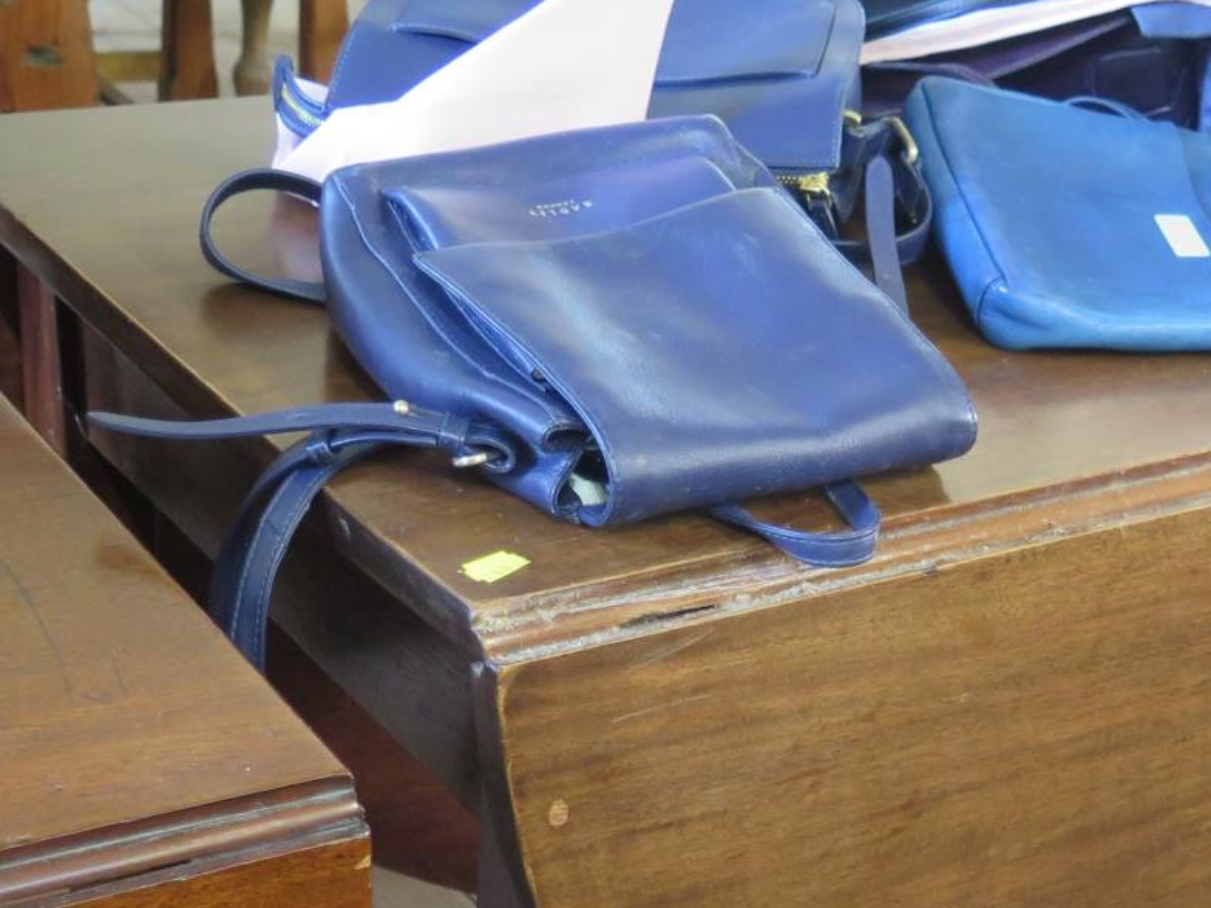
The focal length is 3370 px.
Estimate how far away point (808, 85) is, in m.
1.671
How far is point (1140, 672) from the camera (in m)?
1.570
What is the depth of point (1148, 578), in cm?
155.4
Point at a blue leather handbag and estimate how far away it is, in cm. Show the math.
Position in the image: (598, 348)
Endpoints: (91, 417), (926, 342)
Span in the image = √((926 − 91)² + (417 − 342)²) = 838 px
Actual span ≈ 36.7 cm
Depth = focal length × actual span / span in the image = 3370 × 36.7 / 838 = 147.6 cm
